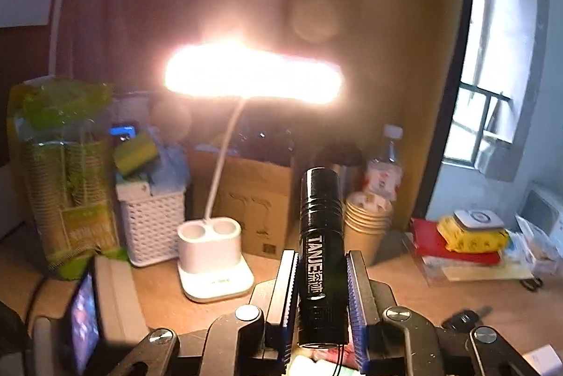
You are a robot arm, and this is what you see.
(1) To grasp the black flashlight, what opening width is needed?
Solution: around 0.018 metres
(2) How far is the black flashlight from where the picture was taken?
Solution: around 0.109 metres
